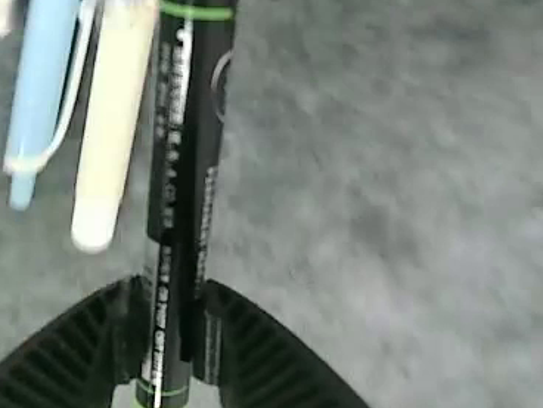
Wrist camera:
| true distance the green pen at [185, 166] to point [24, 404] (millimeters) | 44 |
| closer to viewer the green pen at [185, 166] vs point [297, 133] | green pen at [185, 166] |
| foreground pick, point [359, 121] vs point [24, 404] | point [24, 404] |
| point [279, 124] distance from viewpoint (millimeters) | 165 |
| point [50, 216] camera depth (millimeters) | 168 |
